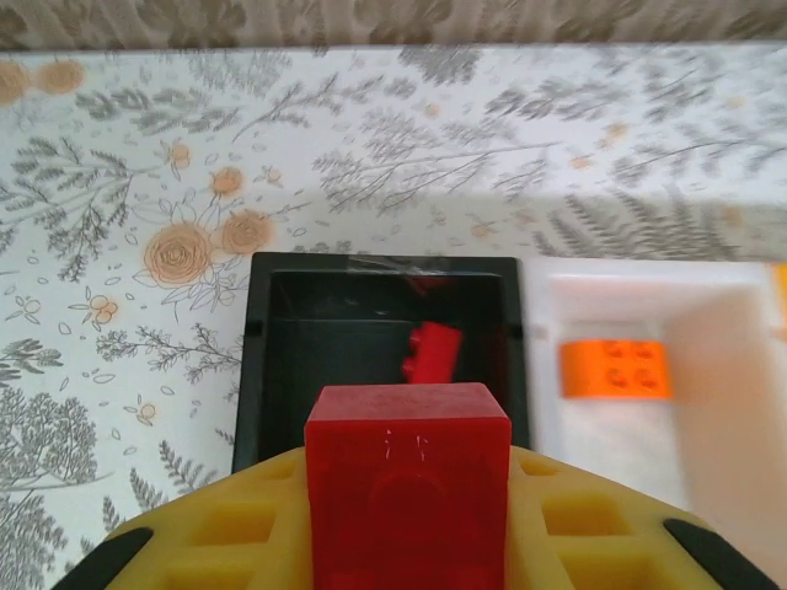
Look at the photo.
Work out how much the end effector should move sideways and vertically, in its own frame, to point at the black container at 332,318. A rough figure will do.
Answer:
4cm left and 6cm down
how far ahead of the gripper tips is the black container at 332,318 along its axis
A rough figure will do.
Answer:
17cm
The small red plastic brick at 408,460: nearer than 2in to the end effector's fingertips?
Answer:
yes
